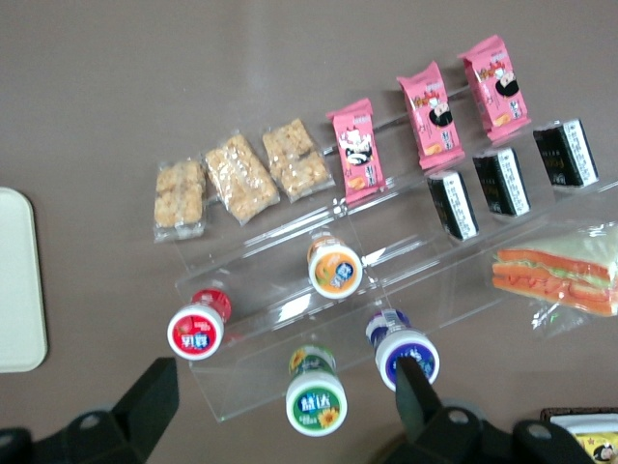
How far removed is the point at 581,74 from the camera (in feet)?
1.760

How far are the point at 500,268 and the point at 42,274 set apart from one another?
0.611m

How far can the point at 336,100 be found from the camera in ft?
1.727

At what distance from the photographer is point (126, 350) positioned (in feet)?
1.822

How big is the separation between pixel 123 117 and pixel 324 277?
372 mm

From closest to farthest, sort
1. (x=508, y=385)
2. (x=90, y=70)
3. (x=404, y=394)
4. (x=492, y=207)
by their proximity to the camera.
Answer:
1. (x=404, y=394)
2. (x=492, y=207)
3. (x=90, y=70)
4. (x=508, y=385)

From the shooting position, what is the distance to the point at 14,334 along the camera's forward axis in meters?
0.541

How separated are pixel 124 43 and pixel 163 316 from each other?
1.275 ft

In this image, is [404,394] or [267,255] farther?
[267,255]

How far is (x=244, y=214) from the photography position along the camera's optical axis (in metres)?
0.489

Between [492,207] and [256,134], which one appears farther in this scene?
[256,134]

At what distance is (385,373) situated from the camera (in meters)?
0.332

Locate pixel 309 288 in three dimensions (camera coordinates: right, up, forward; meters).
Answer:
(-0.006, -0.083, 0.556)

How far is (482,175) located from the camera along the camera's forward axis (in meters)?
0.439

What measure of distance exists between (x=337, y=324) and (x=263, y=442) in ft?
0.739

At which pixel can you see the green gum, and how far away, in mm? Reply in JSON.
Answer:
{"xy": [314, 392], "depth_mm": 330}

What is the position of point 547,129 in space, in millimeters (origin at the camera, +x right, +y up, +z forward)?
(269, 119, 422)

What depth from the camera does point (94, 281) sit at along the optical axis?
1.775 ft
